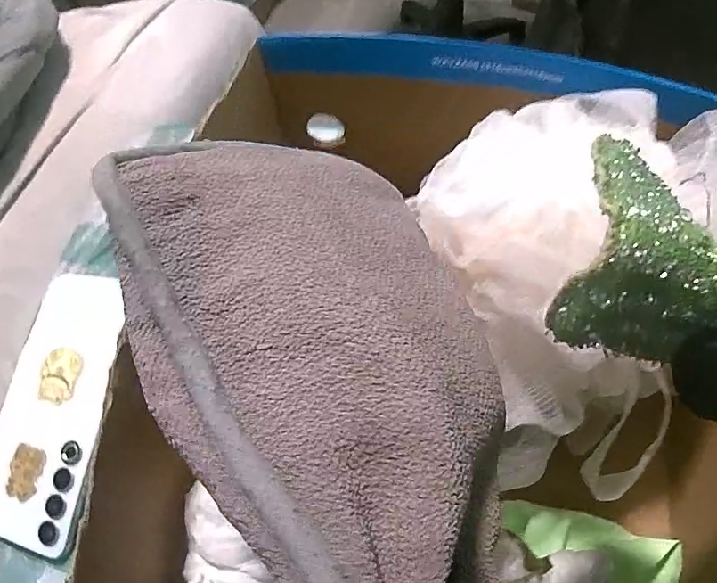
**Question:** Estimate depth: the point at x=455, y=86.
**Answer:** ~9.6 in

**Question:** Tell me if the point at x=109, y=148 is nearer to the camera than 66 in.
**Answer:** yes

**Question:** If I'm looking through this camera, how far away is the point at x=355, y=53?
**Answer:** ~9.4 in

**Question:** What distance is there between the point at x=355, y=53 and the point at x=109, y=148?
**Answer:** ~25.1 in

